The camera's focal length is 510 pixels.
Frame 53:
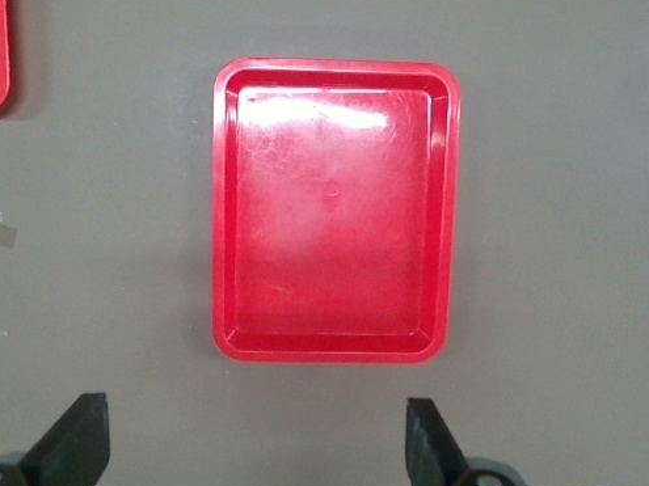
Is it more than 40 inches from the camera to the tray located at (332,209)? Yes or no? no
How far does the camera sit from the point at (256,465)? approx. 24.5 inches
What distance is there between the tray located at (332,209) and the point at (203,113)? approx. 7.1 inches
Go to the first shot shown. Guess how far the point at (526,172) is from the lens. approx. 23.3 inches
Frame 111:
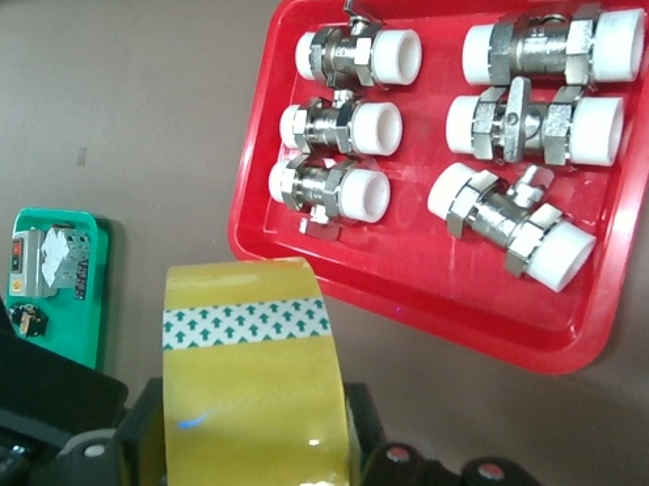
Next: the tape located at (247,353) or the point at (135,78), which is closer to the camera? the tape located at (247,353)
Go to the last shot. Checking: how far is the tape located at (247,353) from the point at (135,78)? approx. 24.3 inches
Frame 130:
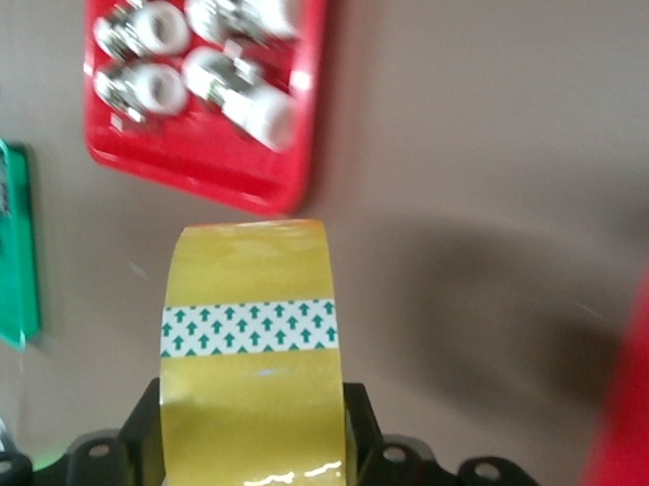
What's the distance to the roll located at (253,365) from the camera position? approx. 5.5 inches
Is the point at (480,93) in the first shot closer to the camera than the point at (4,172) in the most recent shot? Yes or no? yes
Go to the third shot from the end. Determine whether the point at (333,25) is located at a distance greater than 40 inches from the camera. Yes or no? no
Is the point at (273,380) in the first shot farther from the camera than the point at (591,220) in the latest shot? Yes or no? yes
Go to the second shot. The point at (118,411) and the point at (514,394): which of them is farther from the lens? the point at (514,394)
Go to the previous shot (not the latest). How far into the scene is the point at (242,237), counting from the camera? approx. 19.1 inches
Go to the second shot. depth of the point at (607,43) approx. 11.6 inches
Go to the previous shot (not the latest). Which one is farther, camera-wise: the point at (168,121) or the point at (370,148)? the point at (168,121)
